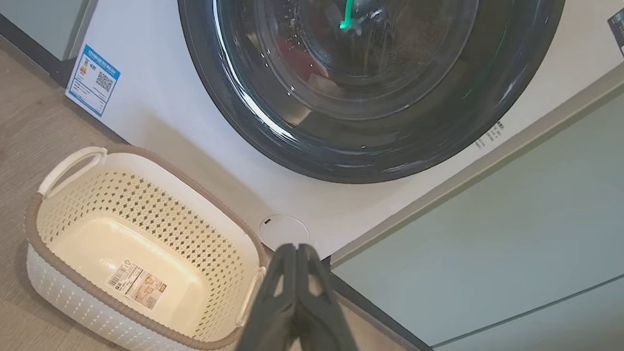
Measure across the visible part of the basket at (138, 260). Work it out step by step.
True size ~ 25.7 cm
Endpoints: (91, 330), (193, 181)
Size in the image = sqrt((193 - 91)**2 + (330 - 181)**2) = 181 px
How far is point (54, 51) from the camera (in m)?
0.573
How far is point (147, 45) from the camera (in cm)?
53.2
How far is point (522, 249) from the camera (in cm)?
66.9
